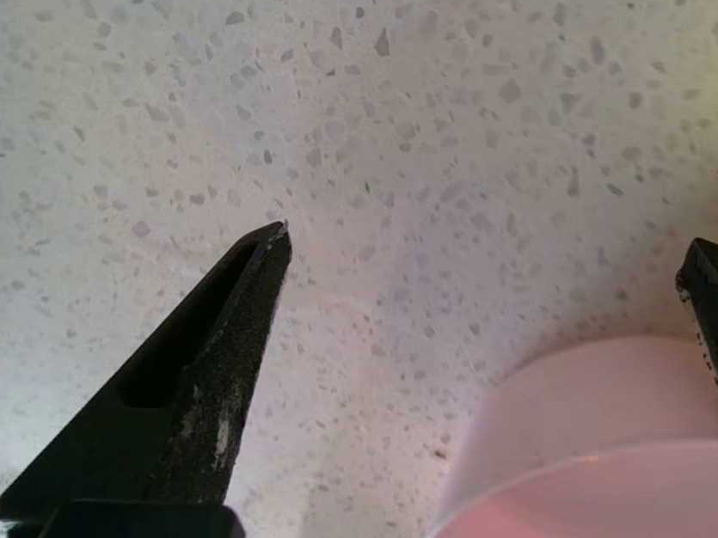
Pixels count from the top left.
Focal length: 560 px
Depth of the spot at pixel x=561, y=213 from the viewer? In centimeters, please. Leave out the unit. 13
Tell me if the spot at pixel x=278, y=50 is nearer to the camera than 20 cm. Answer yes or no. yes
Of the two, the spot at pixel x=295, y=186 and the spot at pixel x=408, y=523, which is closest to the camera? spot at pixel x=295, y=186
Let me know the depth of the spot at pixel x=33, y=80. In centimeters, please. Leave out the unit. 13
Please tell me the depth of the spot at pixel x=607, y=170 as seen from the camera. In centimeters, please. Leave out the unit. 12
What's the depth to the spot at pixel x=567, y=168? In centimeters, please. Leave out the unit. 12
